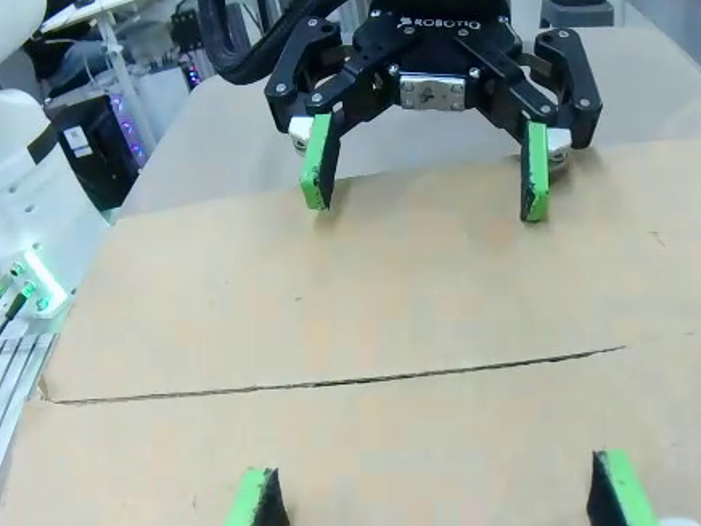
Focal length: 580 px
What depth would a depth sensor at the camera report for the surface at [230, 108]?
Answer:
about 634 millimeters
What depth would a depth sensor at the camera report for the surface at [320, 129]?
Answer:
about 252 millimeters
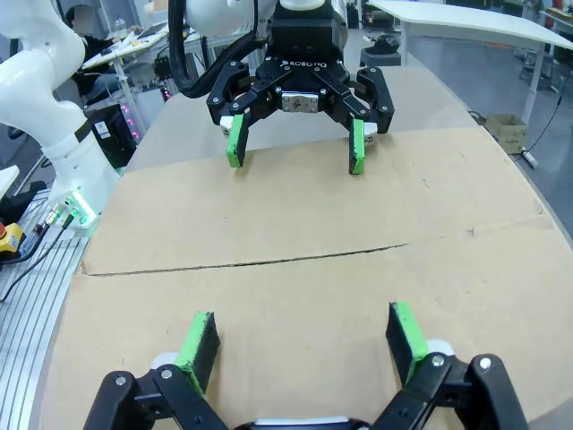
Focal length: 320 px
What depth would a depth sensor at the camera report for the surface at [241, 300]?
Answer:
about 176 millimeters
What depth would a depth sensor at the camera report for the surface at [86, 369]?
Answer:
about 151 millimeters
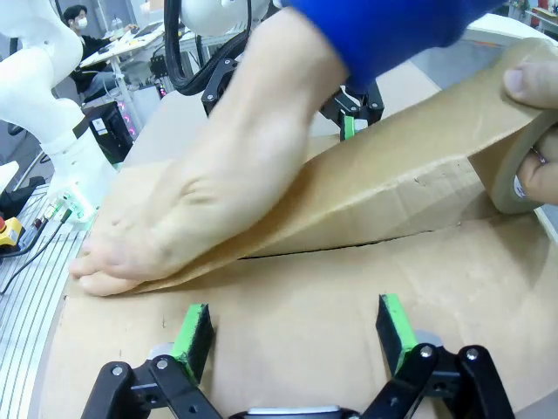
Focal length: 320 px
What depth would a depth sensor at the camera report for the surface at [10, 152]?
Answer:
about 2668 millimeters
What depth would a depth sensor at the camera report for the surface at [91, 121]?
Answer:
about 1606 millimeters
